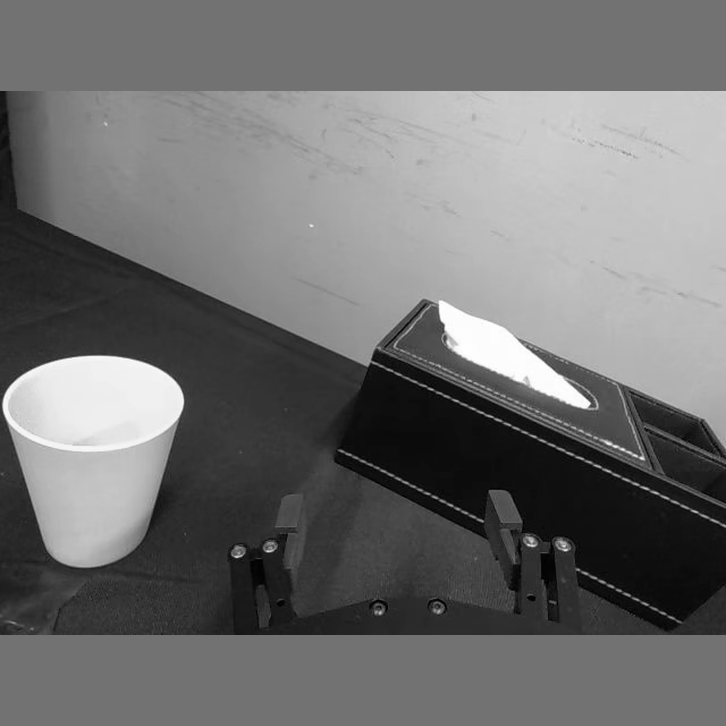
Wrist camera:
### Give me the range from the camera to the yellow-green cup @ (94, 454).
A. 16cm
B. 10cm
A. 16cm

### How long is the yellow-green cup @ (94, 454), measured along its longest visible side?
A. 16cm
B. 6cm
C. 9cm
C. 9cm

